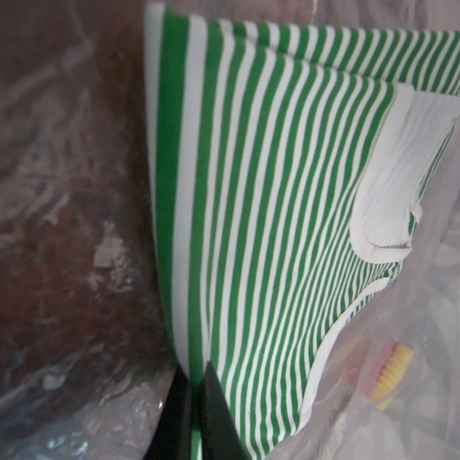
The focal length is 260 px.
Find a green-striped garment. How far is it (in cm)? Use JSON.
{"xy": [301, 122], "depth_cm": 8.6}
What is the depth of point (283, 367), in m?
0.147
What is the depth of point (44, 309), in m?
0.060
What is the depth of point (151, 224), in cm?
7.1
